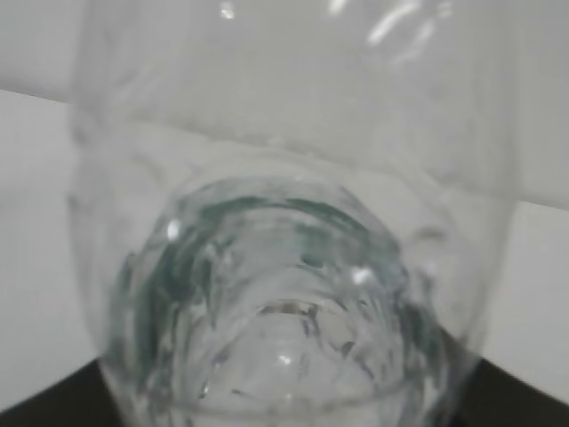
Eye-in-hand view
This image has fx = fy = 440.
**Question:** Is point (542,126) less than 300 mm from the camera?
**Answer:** no

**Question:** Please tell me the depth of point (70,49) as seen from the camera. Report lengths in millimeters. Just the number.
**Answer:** 507

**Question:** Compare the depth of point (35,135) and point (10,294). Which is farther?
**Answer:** point (35,135)

